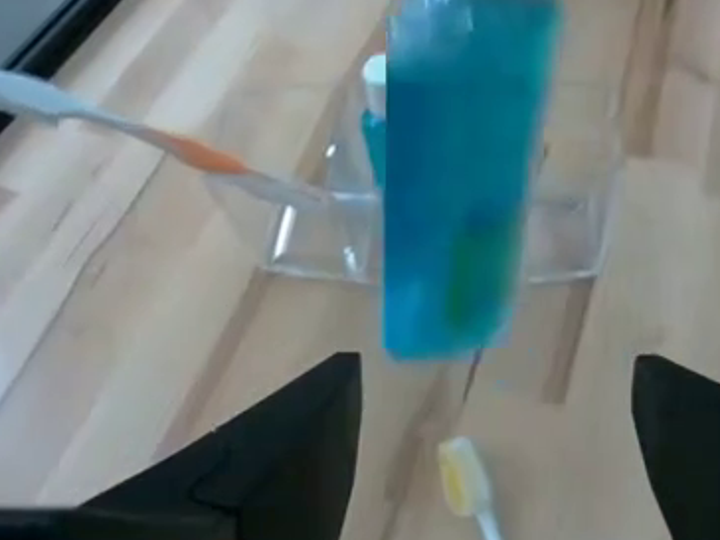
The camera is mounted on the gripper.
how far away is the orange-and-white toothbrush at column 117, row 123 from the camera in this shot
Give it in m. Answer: That's 0.259 m.
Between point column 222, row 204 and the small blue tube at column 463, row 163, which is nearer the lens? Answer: Pretty sure it's the small blue tube at column 463, row 163.
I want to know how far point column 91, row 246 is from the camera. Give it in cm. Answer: 39.3 cm or so.
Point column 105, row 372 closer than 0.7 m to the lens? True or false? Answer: true
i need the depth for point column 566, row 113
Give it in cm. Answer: It's roughly 37.6 cm from the lens.
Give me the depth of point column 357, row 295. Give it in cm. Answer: Approximately 33.8 cm.
